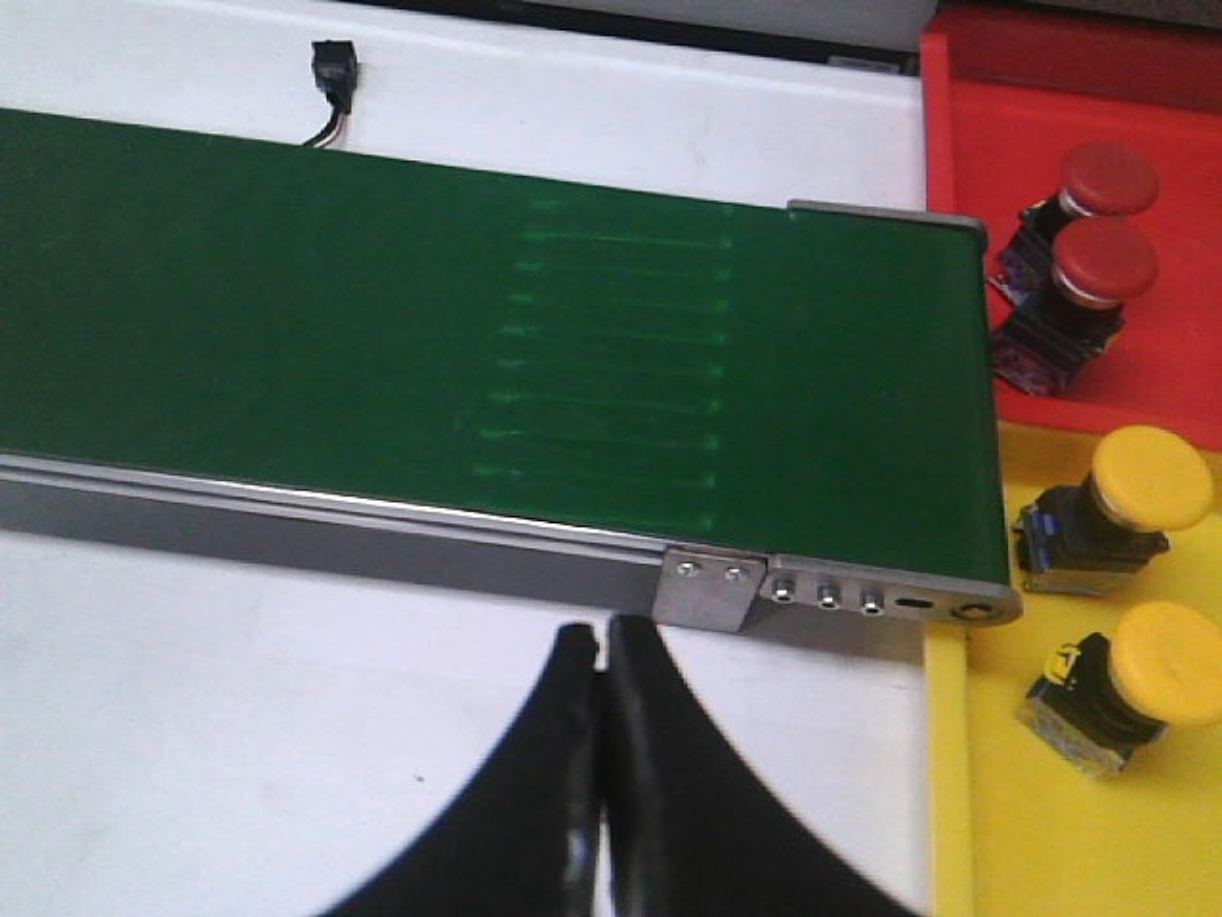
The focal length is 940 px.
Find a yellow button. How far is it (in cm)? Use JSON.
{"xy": [1165, 658], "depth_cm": 28.1}
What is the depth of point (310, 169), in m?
0.376
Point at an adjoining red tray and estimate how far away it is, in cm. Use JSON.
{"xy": [1024, 86], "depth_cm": 51.4}
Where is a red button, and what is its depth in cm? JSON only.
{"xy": [1110, 180], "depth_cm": 37.5}
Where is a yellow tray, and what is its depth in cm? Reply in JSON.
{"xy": [1037, 839], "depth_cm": 32.5}
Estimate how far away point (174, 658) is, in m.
0.351
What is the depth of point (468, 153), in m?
0.481
